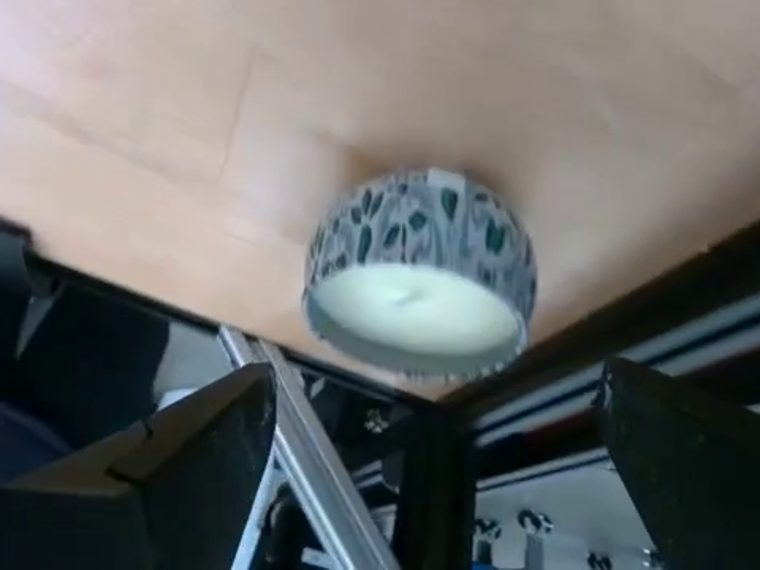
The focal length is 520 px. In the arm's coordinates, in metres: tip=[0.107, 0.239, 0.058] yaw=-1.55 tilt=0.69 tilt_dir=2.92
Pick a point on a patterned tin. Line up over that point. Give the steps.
Patterned tin: at (417, 285)
Where the gripper would land: (448, 288)
Offset right in the image ≈ -0.007 m
Offset up in the image ≈ -0.002 m
Image right, in the arm's axes = (cos(yaw), sin(yaw)) = (cos(-1.55), sin(-1.55)) = (0.021, -1.000)
Image up, in the arm's axes = (-sin(yaw), cos(yaw)) = (1.000, 0.021)
Move = offset right × image right + offset up × image up = -0.007 × (0.021, -1.000) + (-0.002) × (1.000, 0.021) = (-0.002, 0.007) m
Target = tip + move = (0.107, 0.239) + (-0.002, 0.007) = (0.105, 0.246) m
Distance to move = √((-0.002)² + 0.007²) = 0.007 m
Lined up before the move (within 0.02 m)? 0.007 < 0.02, so yes
